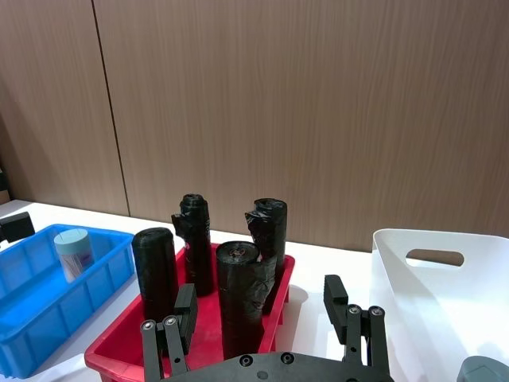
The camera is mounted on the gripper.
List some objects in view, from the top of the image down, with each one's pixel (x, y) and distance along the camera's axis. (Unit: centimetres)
black plastic bag roll: [192, 224]; 44.0 cm
black plastic bag roll: [266, 224]; 40.8 cm
gray round lid: [73, 241]; 48.9 cm
black plastic bag roll: [153, 251]; 33.5 cm
black plastic bag roll: [245, 282]; 29.9 cm
blue plastic basket: [40, 309]; 36.8 cm
white plastic bin: [437, 317]; 44.0 cm
red plastic tray: [117, 354]; 34.3 cm

